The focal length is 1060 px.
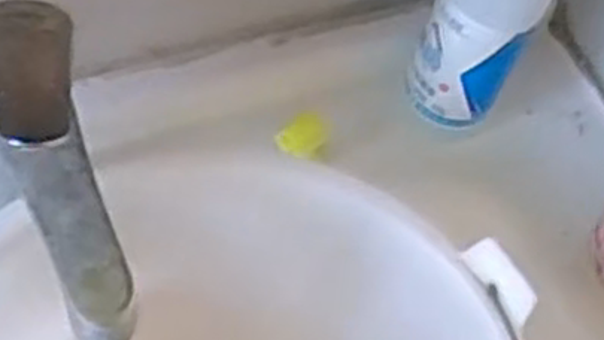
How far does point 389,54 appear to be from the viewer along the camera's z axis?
0.69 meters

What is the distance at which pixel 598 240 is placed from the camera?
0.65 metres

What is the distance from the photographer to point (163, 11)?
2.118 ft

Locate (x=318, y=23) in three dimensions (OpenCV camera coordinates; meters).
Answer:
(0.011, -0.095, 0.684)

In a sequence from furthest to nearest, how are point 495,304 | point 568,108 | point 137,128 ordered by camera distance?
1. point 568,108
2. point 137,128
3. point 495,304

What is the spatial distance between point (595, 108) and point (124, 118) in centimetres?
32.9

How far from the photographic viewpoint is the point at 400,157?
2.282 ft

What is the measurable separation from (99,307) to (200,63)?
9.41 inches

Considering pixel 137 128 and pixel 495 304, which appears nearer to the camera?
pixel 495 304

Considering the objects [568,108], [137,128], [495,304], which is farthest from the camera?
[568,108]

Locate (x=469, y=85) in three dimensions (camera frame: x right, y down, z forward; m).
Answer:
(0.104, -0.052, 0.651)

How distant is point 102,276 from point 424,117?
0.922 ft

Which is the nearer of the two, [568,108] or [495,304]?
[495,304]

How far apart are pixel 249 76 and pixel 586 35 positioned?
25.2 centimetres

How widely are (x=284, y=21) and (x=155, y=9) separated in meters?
0.08

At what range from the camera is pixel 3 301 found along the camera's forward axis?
0.54 m

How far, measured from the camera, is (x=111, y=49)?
0.65 metres

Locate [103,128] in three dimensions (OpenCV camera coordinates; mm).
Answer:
(-118, -25, 651)

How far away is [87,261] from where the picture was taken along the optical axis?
47.1cm

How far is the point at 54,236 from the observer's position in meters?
0.48

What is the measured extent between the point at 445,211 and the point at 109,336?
281mm

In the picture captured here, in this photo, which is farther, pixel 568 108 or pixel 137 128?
pixel 568 108

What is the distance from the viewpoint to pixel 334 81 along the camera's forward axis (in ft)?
2.26
